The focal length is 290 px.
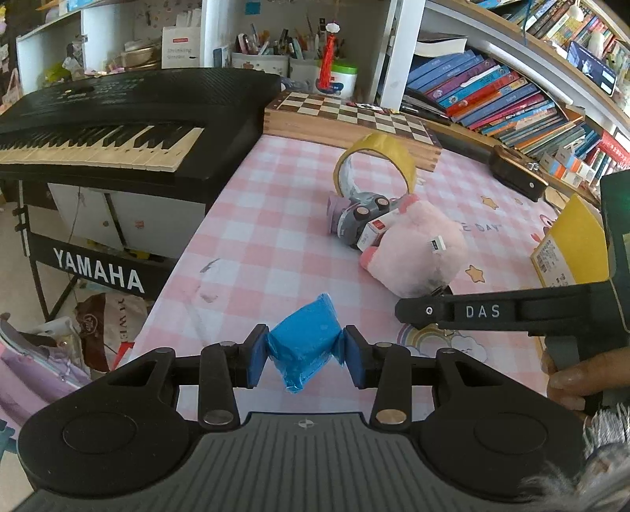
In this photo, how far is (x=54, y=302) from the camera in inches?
35.55

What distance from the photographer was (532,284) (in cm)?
29.4

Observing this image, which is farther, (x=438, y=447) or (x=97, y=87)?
(x=97, y=87)

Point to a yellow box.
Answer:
(571,244)

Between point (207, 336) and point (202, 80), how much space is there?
509 mm

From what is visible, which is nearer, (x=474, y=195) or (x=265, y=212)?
(x=265, y=212)

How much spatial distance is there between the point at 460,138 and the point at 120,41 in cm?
102.2

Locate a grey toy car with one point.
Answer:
(358,217)

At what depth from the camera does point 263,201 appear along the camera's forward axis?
32.0 cm

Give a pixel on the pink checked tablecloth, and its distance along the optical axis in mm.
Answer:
[252,236], 281 mm

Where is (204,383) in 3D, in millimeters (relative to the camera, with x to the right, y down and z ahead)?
(-28, 34, 74)

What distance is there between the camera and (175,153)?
0.35 meters

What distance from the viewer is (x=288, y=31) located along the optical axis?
604 millimetres

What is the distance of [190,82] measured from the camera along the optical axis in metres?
0.47

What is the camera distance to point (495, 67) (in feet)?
1.46

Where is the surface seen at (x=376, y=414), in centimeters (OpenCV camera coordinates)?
(1.7, 3.6, 6.2)

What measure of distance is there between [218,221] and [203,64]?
50.7cm

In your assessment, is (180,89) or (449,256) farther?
(180,89)

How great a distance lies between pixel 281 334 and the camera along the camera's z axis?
0.14 metres

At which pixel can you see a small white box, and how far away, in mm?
[374,232], 251 mm

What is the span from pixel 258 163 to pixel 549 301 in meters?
0.36
